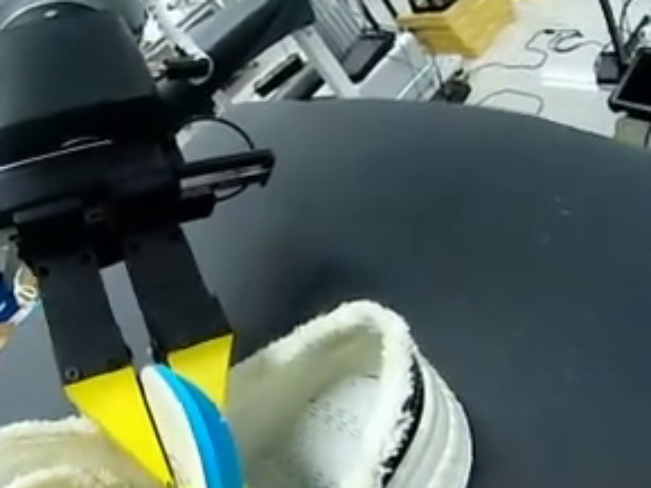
1. Depth reading at the thin blue insole at pixel column 215, row 455 (millimeters)?
99 millimetres
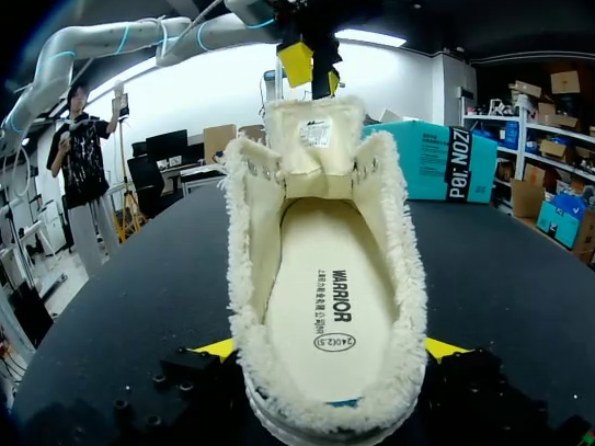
2. Depth reading at the tongue at pixel column 316, row 136 (millimeters)?
172 millimetres
